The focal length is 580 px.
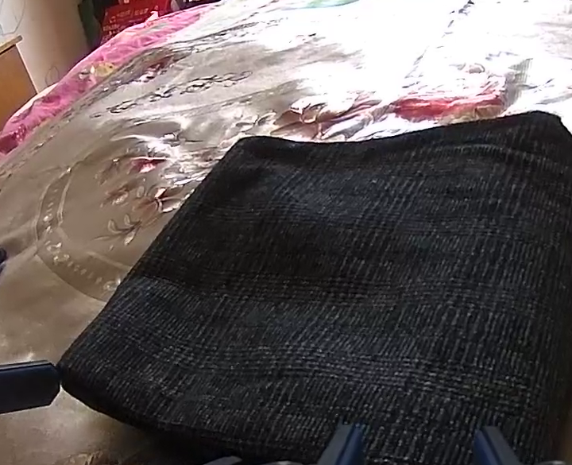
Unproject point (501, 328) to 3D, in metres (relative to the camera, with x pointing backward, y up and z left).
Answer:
(-0.192, -0.033, -0.074)

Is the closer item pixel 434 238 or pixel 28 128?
pixel 434 238

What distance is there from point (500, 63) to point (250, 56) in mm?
381

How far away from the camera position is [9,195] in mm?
656

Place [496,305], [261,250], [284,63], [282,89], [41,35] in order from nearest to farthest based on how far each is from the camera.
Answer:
[496,305]
[261,250]
[282,89]
[284,63]
[41,35]

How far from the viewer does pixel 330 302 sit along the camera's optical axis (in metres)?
0.239

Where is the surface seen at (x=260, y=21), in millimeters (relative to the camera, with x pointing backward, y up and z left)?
(-1012, 374, 58)

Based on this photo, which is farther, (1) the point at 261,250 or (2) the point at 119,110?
(2) the point at 119,110

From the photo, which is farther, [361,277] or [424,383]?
[361,277]

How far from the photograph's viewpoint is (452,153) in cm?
28.9

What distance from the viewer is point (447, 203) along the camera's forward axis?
261 millimetres

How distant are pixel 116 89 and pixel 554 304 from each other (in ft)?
2.676

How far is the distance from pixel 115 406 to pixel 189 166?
1.022 ft

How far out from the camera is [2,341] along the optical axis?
39.8 cm

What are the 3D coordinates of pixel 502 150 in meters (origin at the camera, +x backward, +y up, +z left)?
(-0.277, 0.042, -0.105)

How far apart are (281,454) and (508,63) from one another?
45.5cm

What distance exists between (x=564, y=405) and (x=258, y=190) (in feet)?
0.622

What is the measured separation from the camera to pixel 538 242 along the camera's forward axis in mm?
225

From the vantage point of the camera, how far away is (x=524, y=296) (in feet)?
0.663

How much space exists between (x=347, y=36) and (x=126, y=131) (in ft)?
0.986

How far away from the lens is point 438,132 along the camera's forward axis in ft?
1.000

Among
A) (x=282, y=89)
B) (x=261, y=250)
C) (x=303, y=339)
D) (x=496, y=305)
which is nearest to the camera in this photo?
(x=496, y=305)

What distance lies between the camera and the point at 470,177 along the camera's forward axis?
26.9cm
